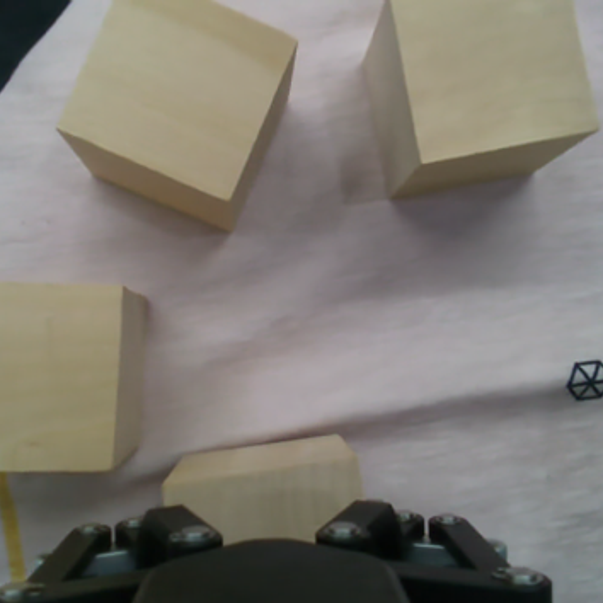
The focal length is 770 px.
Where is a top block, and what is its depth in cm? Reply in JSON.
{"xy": [476, 75], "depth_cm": 25.2}
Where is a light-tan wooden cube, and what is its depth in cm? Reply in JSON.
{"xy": [264, 491], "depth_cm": 21.4}
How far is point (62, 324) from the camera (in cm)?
24.1
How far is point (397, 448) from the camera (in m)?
0.299
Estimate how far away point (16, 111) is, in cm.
30.3
